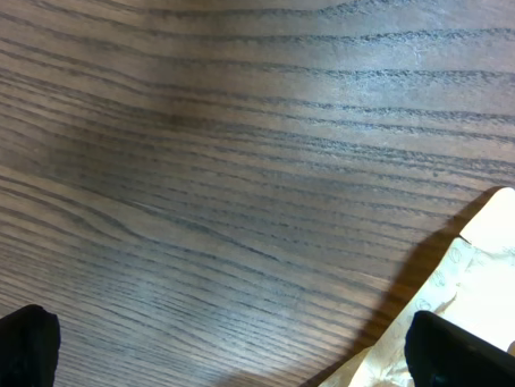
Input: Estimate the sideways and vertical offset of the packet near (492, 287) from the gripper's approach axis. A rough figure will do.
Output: right: 11 centimeters / down: 3 centimeters
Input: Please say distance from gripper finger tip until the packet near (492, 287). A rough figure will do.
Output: approx. 13 centimeters
